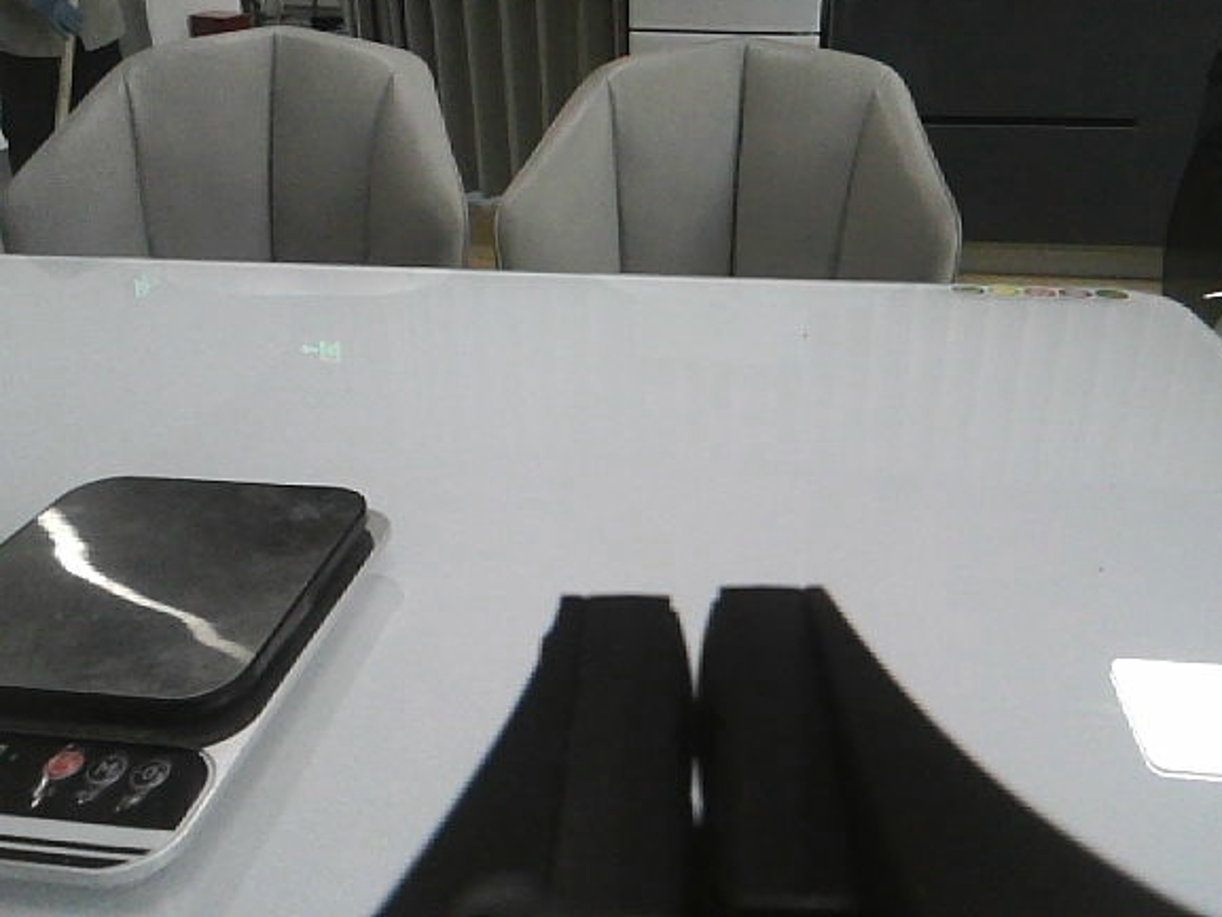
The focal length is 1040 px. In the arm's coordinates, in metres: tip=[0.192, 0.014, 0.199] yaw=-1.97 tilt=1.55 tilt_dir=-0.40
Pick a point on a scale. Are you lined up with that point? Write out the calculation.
Scale: pixel (170, 630)
Spot straight below the gripper: (696, 670)
Gap right in the image ≈ -0.185 m
Gap up in the image ≈ 0.216 m
Image right, in the arm's axes = (cos(yaw), sin(yaw)) = (cos(-1.97), sin(-1.97)) = (-0.389, -0.921)
Image up, in the arm's axes = (-sin(yaw), cos(yaw)) = (0.921, -0.389)
Move = gap right * image right + gap up * image up = -0.185 * (-0.389, -0.921) + 0.216 * (0.921, -0.389) = (0.271, 0.086) m
Goal = tip + move = (0.192, 0.014) + (0.271, 0.086) = (0.463, 0.100) m
Distance to move = sqrt(0.271^2 + 0.086^2) = 0.284 m
Lined up (within 0.02 m)? 0.284 >= 0.02, so no
